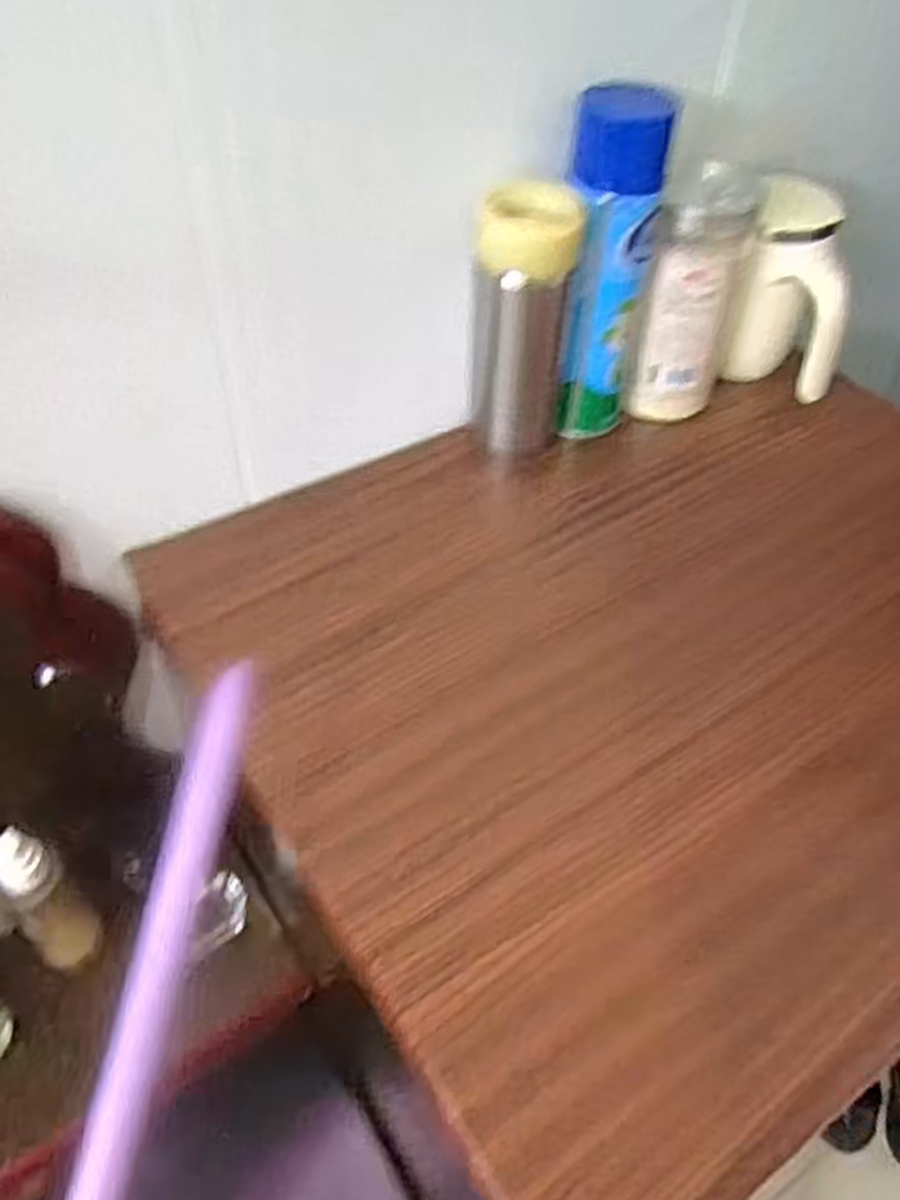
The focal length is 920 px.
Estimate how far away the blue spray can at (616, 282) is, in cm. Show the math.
Endpoints: (634, 82), (563, 438)
Actual span ≈ 25.1 cm
Span in the image = √((634 − 563)² + (438 − 82)²) = 363 px
Depth = focal length × actual span / span in the image = 920 × 25.1 / 363 = 63.6 cm
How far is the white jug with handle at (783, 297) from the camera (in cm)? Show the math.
Endpoints: (795, 174), (743, 383)
Actual span ≈ 16.9 cm
Span in the image = √((795 − 743)² + (383 − 174)²) = 215 px
Depth = focal length × actual span / span in the image = 920 × 16.9 / 215 = 72.3 cm
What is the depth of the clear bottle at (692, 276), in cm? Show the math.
Endpoints: (724, 161), (660, 423)
Actual span ≈ 20.4 cm
Span in the image = √((724 − 660)² + (423 − 161)²) = 270 px
Depth = focal length × actual span / span in the image = 920 × 20.4 / 270 = 69.5 cm
